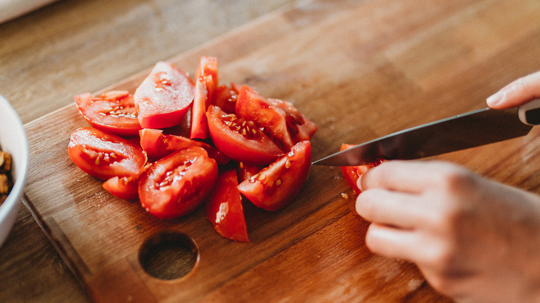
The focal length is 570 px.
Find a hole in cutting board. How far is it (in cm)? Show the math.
Pixel: (168, 255)
Edge pixels: (138, 257), (198, 252)
Size in the image = sqrt((198 - 138)^2 + (257 - 252)^2) = 60 px
True size: about 4.0 cm
Distance from the camera = focal length * true size / size in the image = 570 * 4.0 / 60 = 38.0 cm
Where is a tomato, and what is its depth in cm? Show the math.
Pixel: (174, 144)
Edge pixels: (140, 139), (228, 158)
Size in the image = sqrt((228 - 140)^2 + (158 - 139)^2) = 90 px
True size: about 6.1 cm
Distance from the camera = focal length * true size / size in the image = 570 * 6.1 / 90 = 38.6 cm
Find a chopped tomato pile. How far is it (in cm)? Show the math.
Pixel: (194, 145)
Edge pixels: (74, 131), (309, 162)
Size in the image = sqrt((309 - 74)^2 + (162 - 131)^2) = 237 px
True size: about 16.2 cm
Distance from the camera = focal length * true size / size in the image = 570 * 16.2 / 237 = 39.0 cm
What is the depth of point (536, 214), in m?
0.322
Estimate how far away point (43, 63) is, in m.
0.470
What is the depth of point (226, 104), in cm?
41.2
